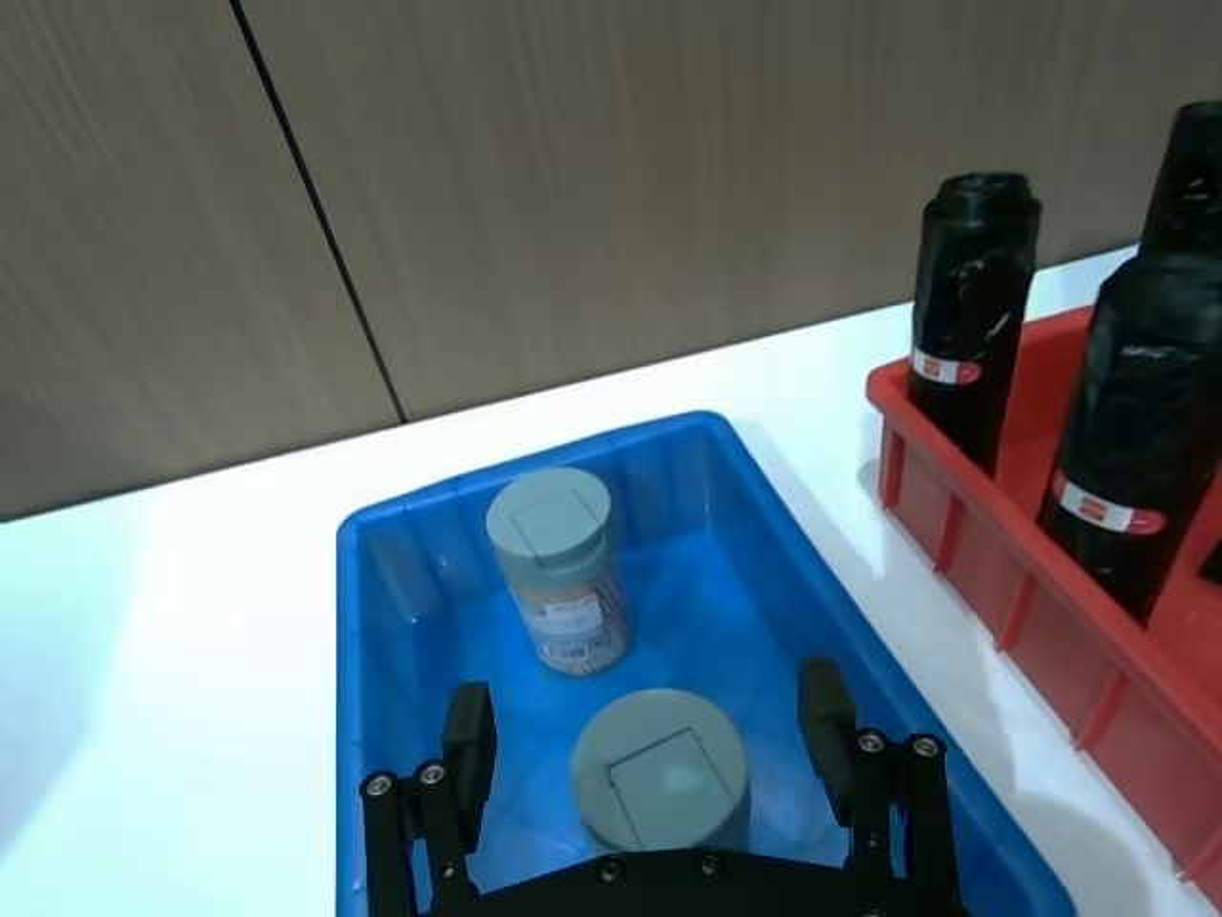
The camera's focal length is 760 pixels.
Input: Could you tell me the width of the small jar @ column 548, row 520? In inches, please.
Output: around 1.6 in
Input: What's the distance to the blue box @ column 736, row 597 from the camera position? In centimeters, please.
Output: around 34.9 cm
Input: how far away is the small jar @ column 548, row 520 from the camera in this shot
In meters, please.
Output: around 0.287 m
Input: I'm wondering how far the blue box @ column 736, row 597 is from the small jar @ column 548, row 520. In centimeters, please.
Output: around 11.0 cm
